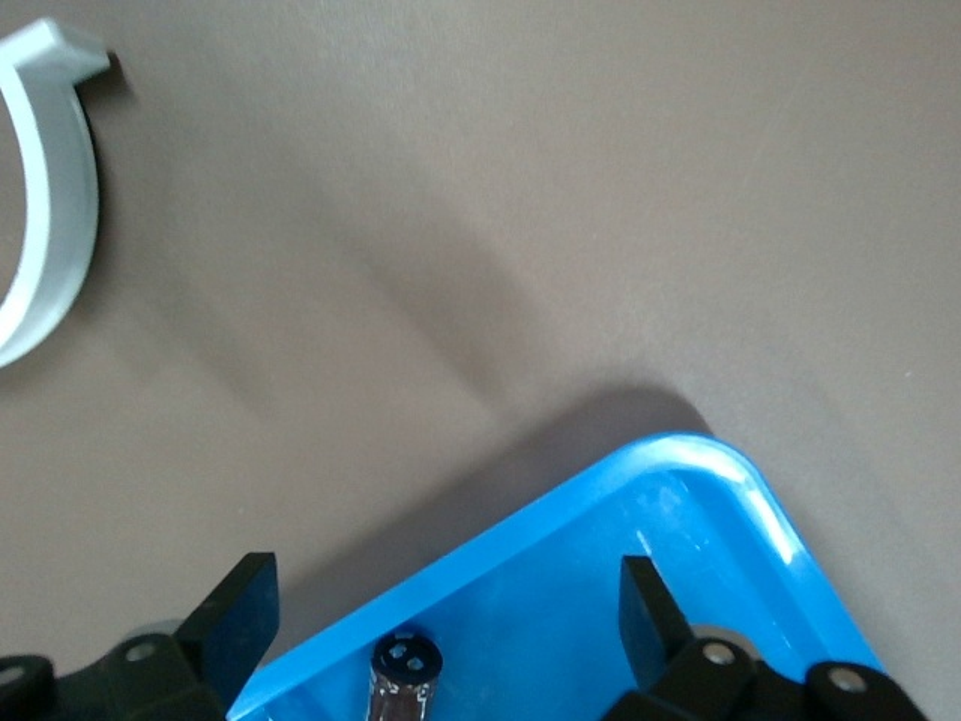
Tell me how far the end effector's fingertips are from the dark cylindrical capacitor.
0.094 meters
